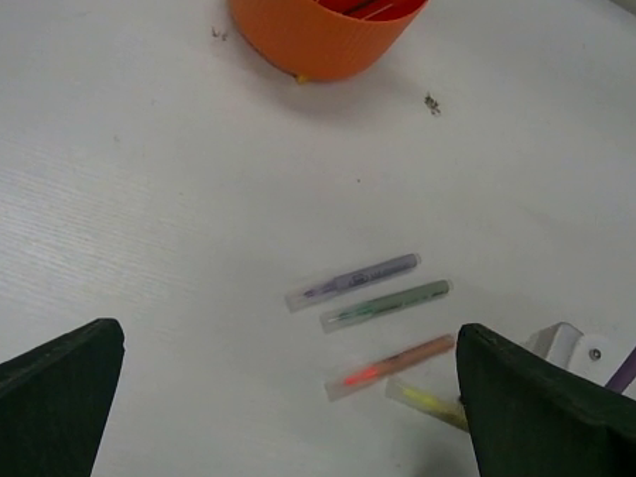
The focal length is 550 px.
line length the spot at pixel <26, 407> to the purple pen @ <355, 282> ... 32.9 cm
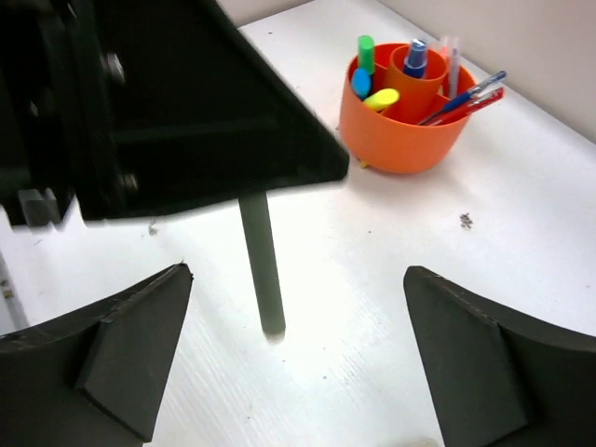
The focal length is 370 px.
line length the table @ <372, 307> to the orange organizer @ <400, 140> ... 17.7 cm
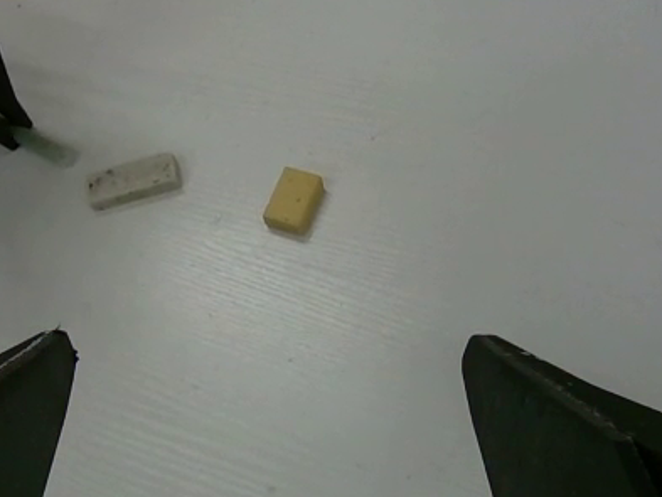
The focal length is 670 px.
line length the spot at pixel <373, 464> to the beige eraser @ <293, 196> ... 14.0 cm
